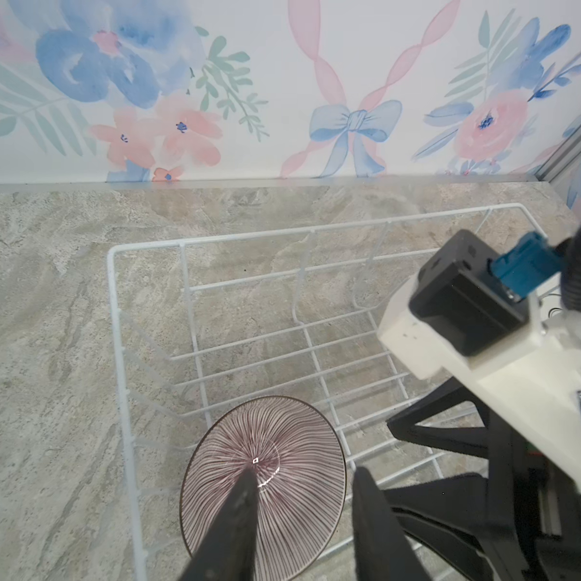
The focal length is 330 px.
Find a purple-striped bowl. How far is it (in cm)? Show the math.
Pixel: (275, 434)
Endpoints: (193, 455), (340, 515)
Size in the image = √((340 - 193)² + (515 - 455)²) = 159 px
True size ≈ 11.1 cm
Distance = focal length × true size / size in the image = 330 × 11.1 / 159 = 23.0 cm
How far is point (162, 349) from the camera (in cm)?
32.0
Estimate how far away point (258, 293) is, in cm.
37.6
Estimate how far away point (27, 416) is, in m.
0.267
